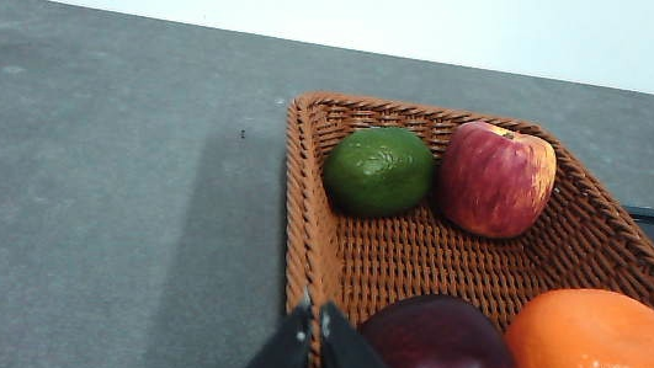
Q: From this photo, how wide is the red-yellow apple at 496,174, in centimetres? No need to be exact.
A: 7 centimetres
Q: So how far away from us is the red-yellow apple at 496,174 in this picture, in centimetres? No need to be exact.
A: 34 centimetres
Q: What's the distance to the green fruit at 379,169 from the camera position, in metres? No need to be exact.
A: 0.34 metres
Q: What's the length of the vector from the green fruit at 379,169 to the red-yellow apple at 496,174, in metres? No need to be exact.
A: 0.07 metres
